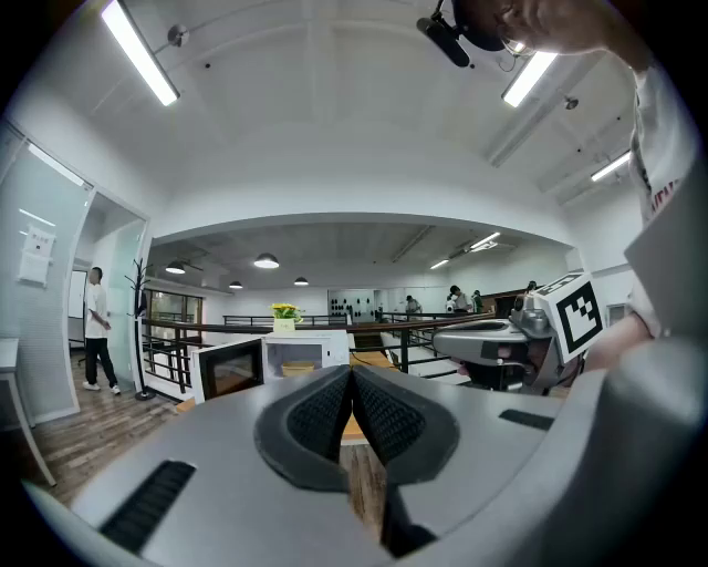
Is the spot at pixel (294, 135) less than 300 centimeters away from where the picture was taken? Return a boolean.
true
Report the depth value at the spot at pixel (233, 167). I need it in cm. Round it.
Depth: 165 centimeters.
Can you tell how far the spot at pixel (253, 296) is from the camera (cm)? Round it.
Its depth is about 531 centimeters.
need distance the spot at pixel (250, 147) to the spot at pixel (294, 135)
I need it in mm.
approx 645 millimeters
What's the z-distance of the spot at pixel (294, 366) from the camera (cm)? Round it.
About 76 centimeters from the camera.
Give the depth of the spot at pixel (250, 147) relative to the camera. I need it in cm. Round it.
About 171 centimeters.
